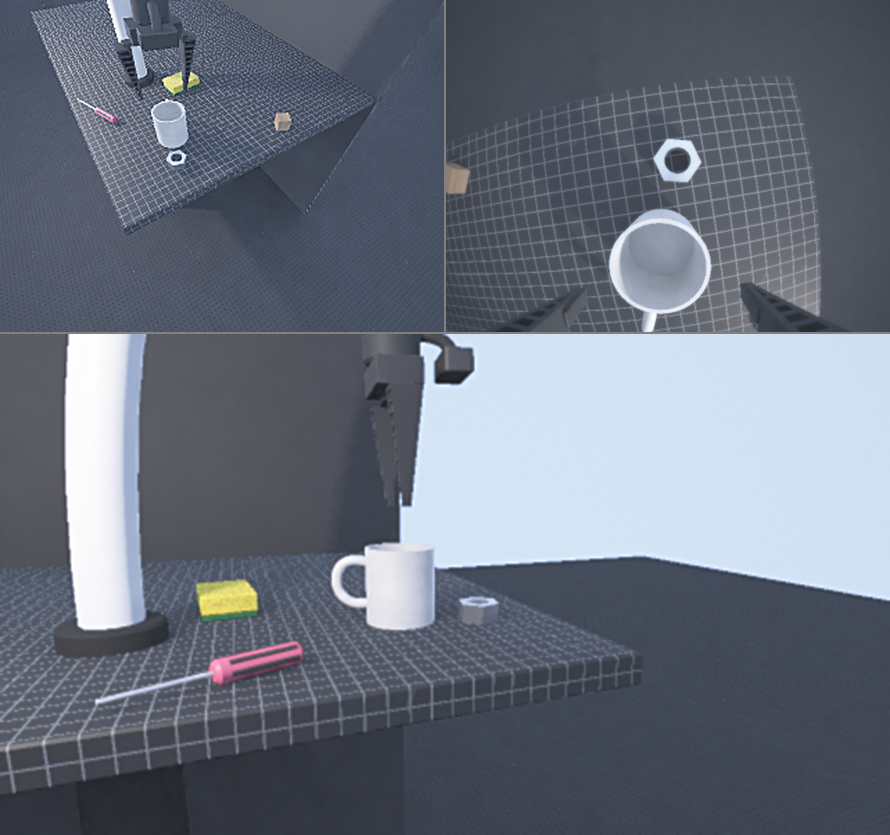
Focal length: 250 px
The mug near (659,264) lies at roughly 9 in from the camera.
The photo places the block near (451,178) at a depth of 8 in.
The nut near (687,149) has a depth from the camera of 9 in.
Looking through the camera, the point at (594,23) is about 41 in away.
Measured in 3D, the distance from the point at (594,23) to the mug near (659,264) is 48 in.
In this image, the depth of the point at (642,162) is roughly 10 in.
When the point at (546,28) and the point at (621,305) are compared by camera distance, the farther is the point at (546,28).
